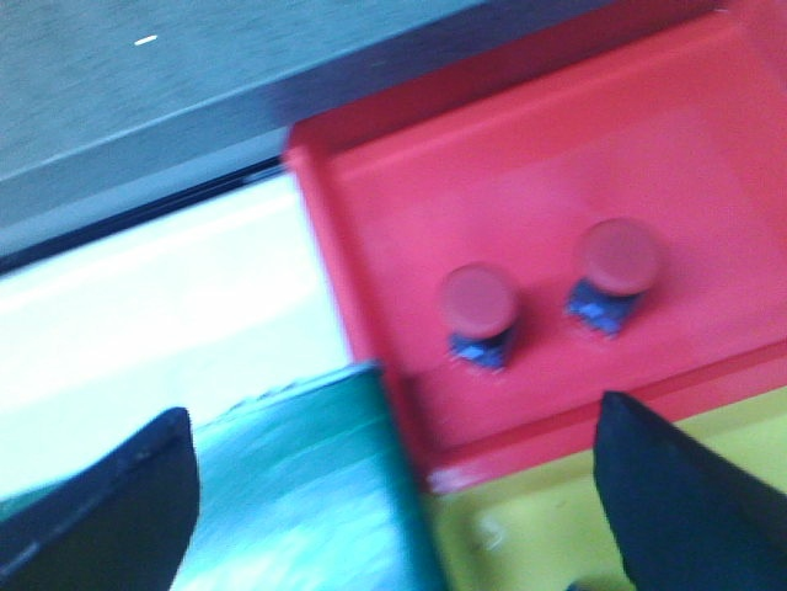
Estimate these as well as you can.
Between the yellow tray located at (529, 530) and the red tray located at (662, 132), the one that comes first in depth is the yellow tray.
The red button located at (480, 304) is roughly 1.4 inches across.
